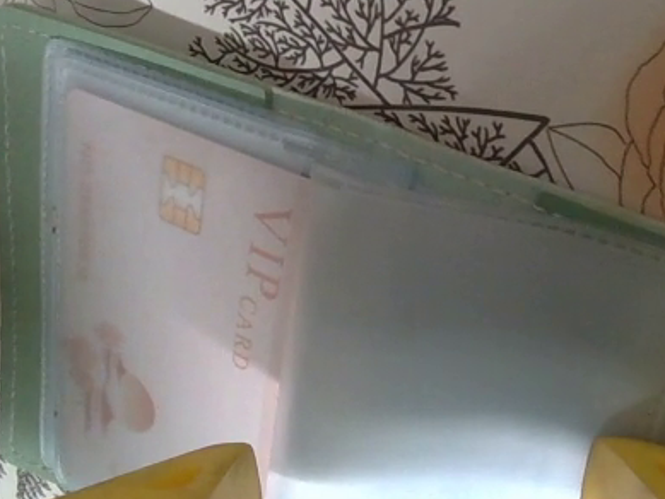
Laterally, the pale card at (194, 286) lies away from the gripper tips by 3.9 centimeters left.
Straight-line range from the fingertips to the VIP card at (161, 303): 5.7 centimeters.
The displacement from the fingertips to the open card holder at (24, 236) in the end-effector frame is 8.0 centimeters left, 1.2 centimeters up and 4.9 centimeters forward.
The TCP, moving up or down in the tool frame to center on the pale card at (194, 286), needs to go 1.3 centimeters up.
